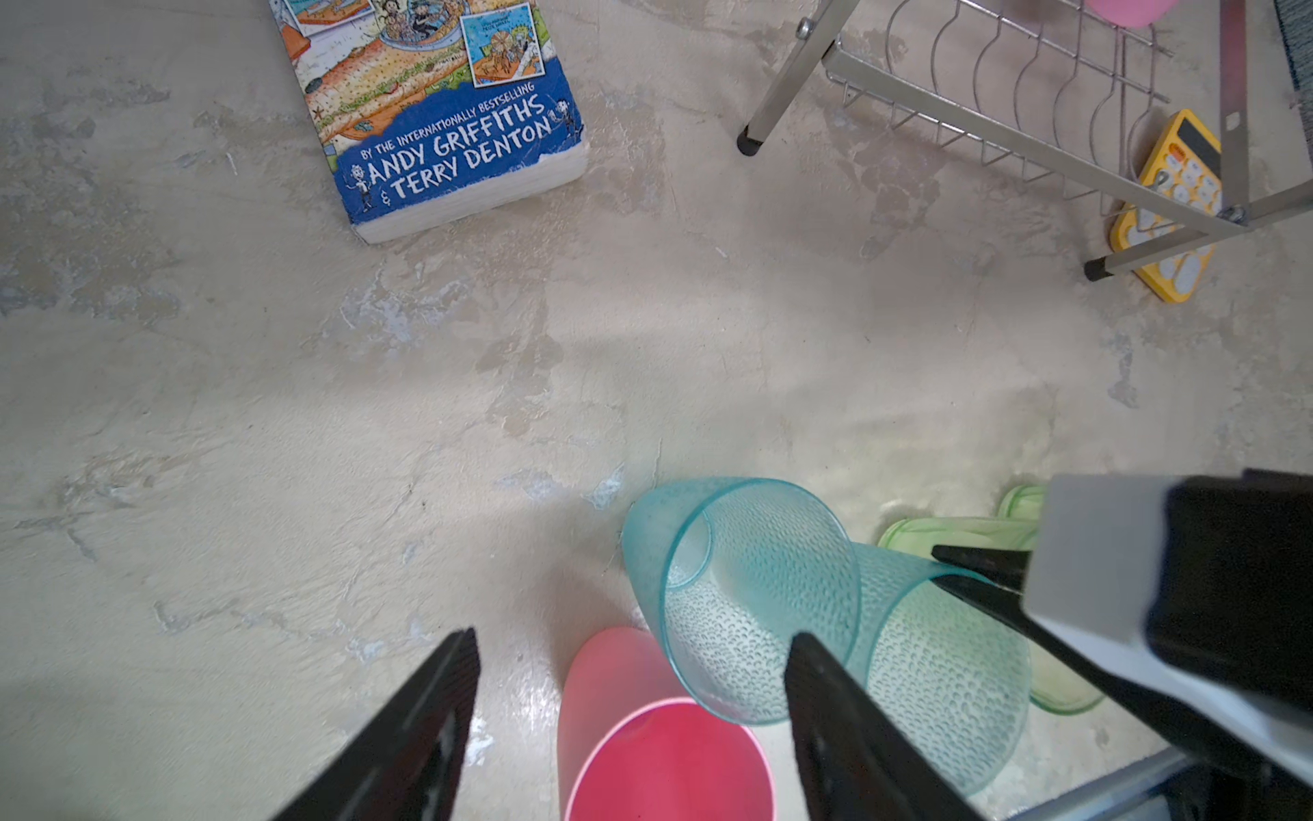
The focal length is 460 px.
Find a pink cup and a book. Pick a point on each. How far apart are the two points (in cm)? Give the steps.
Pink cup: pixel (613, 771), depth ≈ 23.4 cm
Book: pixel (440, 100), depth ≈ 24.1 cm
Gap in the image plane ≈ 33.6 cm
Depth gap = 24.1 - 23.4 = 0.7 cm
Straight-line distance = sqrt(gap in the image plane^2 + depth gap^2) = sqrt(33.6^2 + 0.7^2) = 33.6 cm
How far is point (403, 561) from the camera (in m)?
0.241
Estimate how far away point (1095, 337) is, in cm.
36.6
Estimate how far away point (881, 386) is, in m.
0.317
